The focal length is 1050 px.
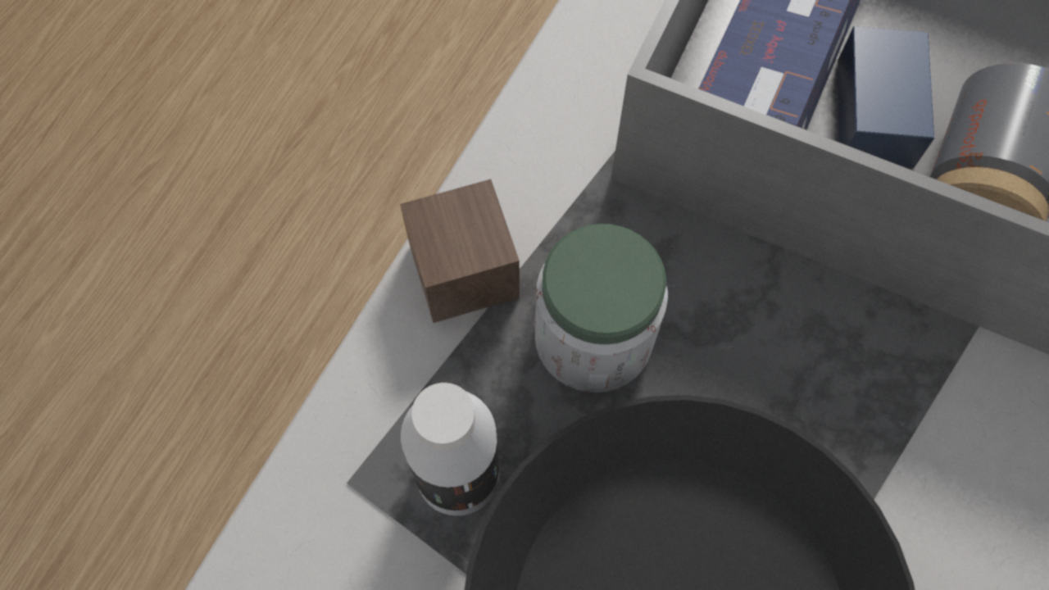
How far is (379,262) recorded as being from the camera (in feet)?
5.179

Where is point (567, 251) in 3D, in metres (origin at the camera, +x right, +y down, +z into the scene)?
(0.024, -0.024, 0.576)

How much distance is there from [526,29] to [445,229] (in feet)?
3.902

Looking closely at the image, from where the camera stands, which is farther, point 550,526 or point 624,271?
point 550,526

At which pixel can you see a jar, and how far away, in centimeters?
[1001, 138], 62.7 centimeters

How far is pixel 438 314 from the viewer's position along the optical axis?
65.1 cm

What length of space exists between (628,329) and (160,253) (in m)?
1.192

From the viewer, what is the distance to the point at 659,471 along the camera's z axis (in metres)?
0.621

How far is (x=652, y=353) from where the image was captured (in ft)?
2.146

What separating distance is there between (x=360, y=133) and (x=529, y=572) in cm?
117.2

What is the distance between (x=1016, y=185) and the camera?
24.26 inches

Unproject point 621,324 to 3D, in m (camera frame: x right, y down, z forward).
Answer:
(0.052, 0.015, 0.559)

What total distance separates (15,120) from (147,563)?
0.753m

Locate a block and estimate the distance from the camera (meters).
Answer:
(886,94), 0.678 meters

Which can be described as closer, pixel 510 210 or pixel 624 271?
pixel 624 271

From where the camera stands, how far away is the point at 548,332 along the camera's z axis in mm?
587

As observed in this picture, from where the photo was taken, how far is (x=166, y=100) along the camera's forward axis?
1.688 metres

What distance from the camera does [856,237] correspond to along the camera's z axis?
63.4 centimetres

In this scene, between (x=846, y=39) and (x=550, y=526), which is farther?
(x=846, y=39)
